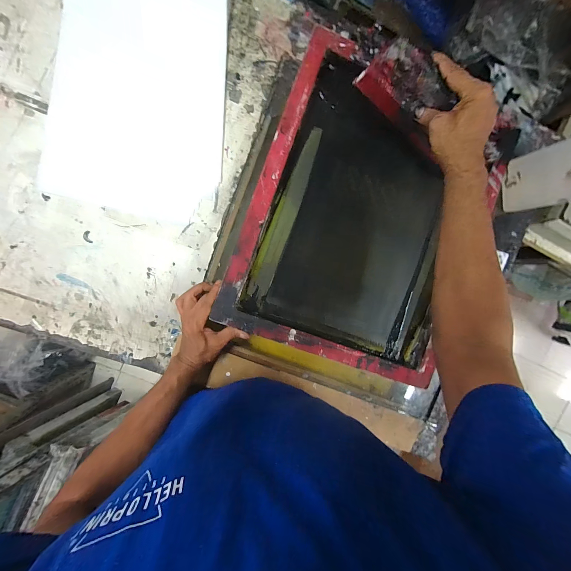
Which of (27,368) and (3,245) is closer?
(3,245)

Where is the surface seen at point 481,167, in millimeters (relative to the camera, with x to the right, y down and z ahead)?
(244, -146, 322)

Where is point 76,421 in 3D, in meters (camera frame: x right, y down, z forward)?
(-0.823, 0.534, 1.019)

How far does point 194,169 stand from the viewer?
18.19 inches

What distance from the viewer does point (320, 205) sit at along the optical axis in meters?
0.465

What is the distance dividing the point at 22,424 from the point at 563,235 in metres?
1.635

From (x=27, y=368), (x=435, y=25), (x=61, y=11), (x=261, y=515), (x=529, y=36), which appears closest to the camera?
(x=261, y=515)

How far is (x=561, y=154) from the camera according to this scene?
412 millimetres

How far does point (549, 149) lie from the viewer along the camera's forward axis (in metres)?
0.429

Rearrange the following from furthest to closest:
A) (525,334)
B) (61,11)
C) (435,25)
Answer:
(525,334)
(435,25)
(61,11)

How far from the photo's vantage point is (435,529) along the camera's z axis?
0.179 meters

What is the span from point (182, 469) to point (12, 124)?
1.929 feet

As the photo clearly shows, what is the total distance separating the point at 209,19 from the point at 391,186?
1.335ft

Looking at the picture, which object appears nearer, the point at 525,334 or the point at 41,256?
the point at 41,256

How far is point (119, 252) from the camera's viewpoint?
0.467m

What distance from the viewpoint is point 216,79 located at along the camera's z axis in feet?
1.452

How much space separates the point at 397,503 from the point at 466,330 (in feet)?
0.686

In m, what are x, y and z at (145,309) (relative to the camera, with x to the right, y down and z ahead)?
(-0.260, 0.045, 0.480)

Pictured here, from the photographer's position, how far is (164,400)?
40.4 cm

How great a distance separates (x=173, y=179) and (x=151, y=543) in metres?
0.473

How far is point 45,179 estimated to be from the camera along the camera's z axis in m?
0.439

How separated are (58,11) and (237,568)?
729 millimetres

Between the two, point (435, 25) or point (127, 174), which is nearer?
point (127, 174)
